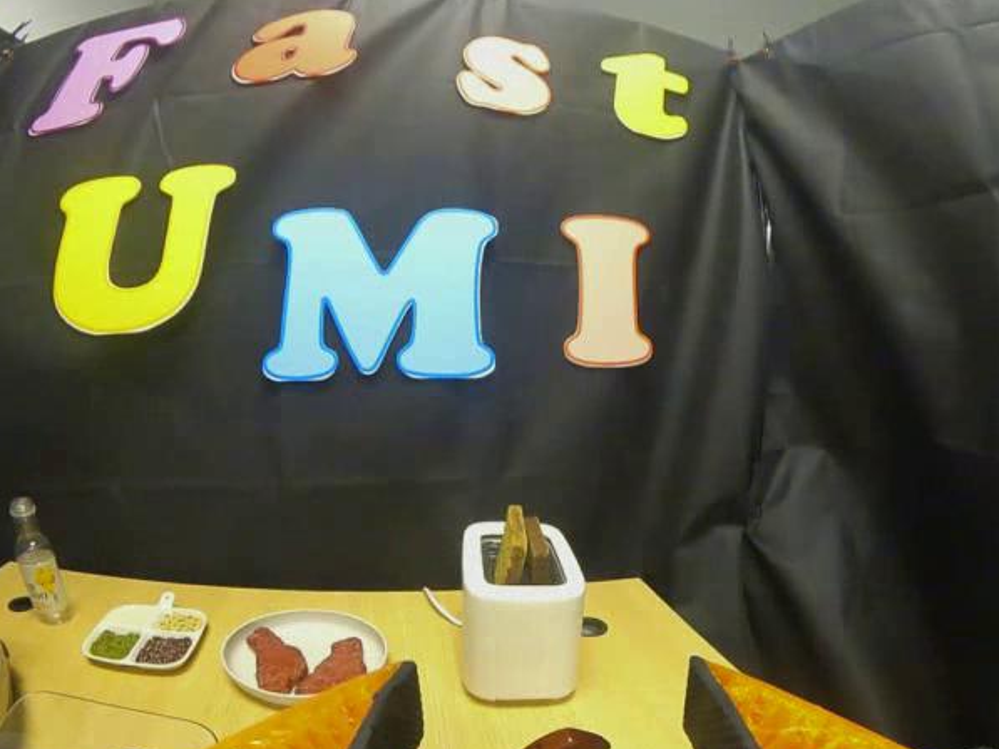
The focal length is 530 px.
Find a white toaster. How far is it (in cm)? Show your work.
Position in the image: (522, 622)
Endpoints: (464, 611), (583, 611)
Apparent size = 583 - 464 = 119 px
Real size ≈ 11.2 cm
Depth = focal length × real size / apparent size = 530 × 11.2 / 119 = 49.9 cm
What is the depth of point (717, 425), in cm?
92.6
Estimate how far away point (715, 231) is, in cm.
91.9
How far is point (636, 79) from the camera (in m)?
0.861
